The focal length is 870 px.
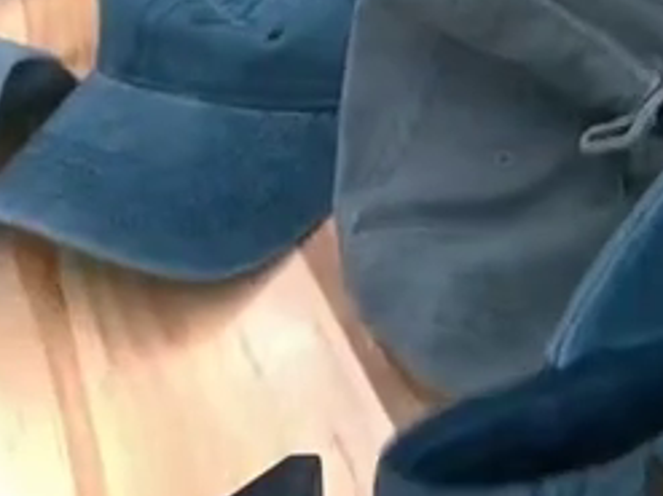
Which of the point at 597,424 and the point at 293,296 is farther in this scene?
the point at 293,296

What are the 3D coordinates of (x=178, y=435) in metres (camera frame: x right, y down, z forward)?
(-0.049, 0.062, 0.285)

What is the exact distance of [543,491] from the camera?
176 mm

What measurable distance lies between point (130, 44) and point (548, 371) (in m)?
0.255

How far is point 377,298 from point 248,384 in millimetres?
54

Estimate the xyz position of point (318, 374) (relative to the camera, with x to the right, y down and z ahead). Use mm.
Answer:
(-4, 42, 288)

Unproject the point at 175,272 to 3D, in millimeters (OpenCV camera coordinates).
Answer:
(-54, 9, 316)

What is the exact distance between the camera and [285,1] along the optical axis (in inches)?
16.18

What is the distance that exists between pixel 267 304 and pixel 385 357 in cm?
5.4

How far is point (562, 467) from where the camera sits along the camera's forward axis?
18.5cm

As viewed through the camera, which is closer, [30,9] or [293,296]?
[293,296]

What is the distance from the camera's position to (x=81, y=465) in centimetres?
28.8

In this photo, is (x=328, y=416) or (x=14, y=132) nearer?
(x=328, y=416)

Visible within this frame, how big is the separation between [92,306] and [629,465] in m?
0.225

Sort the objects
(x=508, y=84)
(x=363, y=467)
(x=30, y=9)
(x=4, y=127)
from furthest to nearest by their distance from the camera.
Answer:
(x=30, y=9) > (x=4, y=127) > (x=508, y=84) > (x=363, y=467)

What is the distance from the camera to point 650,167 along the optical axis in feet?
0.830

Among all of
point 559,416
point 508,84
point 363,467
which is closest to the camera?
point 559,416

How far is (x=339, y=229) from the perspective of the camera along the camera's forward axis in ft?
0.990

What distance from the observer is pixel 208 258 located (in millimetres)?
319

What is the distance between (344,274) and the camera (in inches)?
11.37

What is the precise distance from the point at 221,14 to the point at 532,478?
10.49 inches

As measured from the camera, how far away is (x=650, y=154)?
0.830 ft

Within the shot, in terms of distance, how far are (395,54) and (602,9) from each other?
2.82 inches
